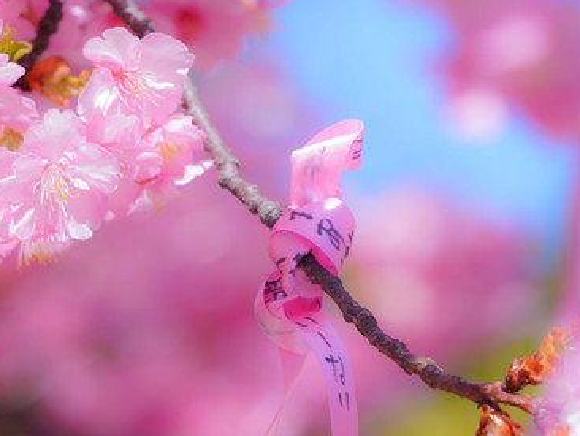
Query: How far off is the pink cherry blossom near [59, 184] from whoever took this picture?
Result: 40.0 cm
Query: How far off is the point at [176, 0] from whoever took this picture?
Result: 48.9 cm
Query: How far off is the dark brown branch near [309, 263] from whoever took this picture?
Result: 39.7 cm
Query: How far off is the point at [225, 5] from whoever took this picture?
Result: 49.6 cm
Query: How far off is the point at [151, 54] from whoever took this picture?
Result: 40.2 cm
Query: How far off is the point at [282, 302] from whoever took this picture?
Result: 40.9 cm
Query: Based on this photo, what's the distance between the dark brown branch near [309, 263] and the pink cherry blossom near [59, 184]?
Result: 6.5 cm
